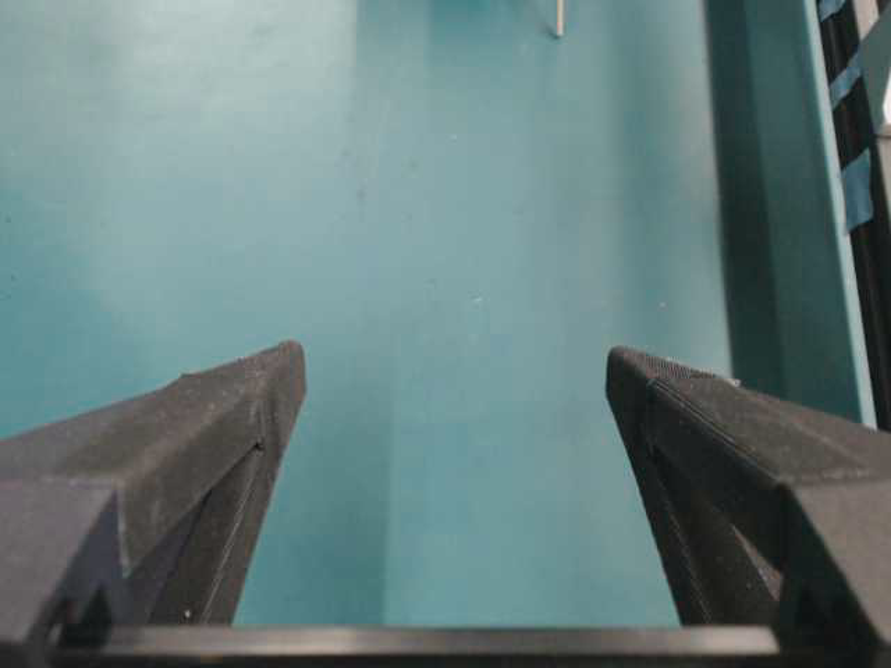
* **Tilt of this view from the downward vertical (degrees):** 21 degrees
